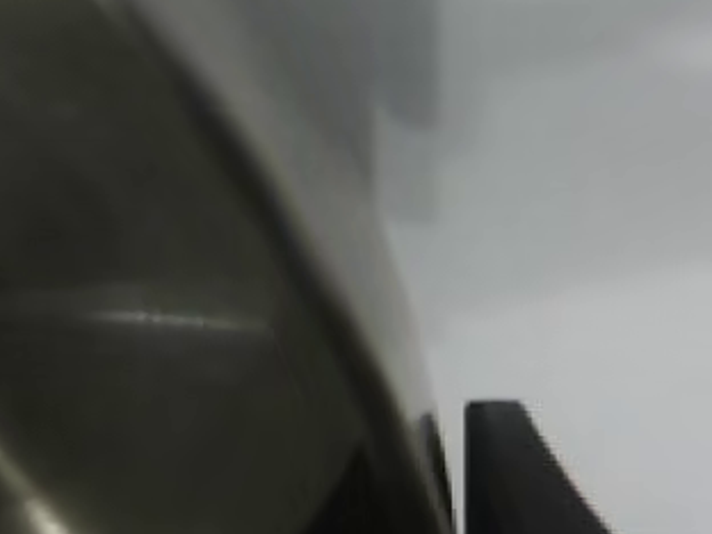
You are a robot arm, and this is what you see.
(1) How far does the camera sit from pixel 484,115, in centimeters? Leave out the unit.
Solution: 16.2
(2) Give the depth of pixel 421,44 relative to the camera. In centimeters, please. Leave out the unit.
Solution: 16.0
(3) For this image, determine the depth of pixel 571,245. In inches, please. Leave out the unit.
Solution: 6.5
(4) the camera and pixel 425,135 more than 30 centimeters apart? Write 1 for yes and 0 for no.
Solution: 0
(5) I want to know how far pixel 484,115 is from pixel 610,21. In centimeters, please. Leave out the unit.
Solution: 2.1
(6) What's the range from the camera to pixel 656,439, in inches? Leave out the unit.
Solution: 6.7
